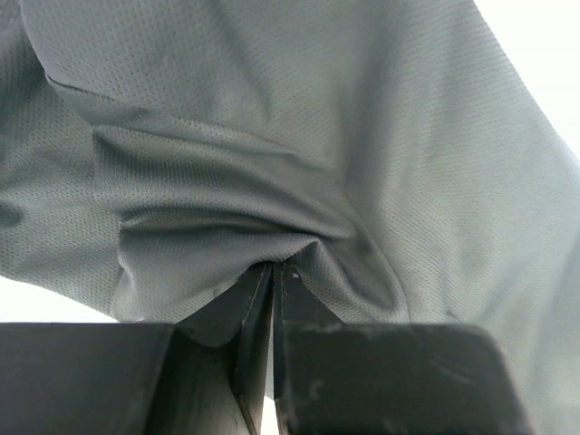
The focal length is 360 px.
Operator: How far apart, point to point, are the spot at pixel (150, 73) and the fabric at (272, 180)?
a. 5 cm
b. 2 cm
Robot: a
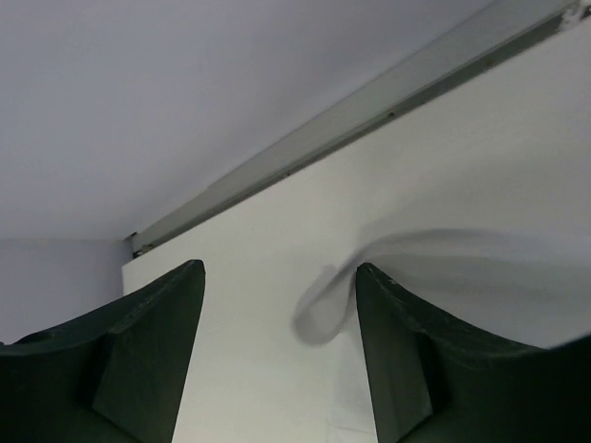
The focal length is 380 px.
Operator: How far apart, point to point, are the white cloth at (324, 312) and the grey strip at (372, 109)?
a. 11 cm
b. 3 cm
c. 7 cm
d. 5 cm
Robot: a
